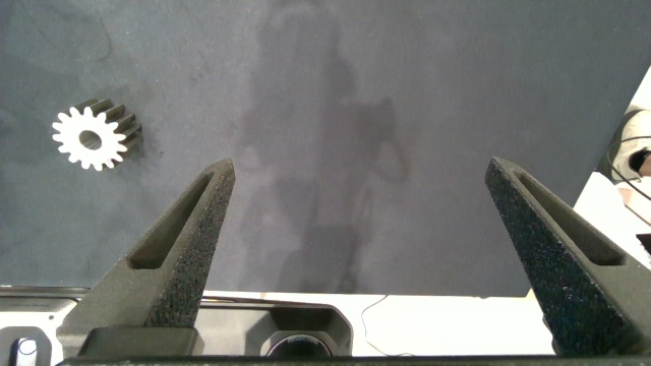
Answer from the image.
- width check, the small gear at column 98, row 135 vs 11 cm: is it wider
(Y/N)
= N
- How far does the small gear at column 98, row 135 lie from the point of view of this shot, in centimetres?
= 25.6
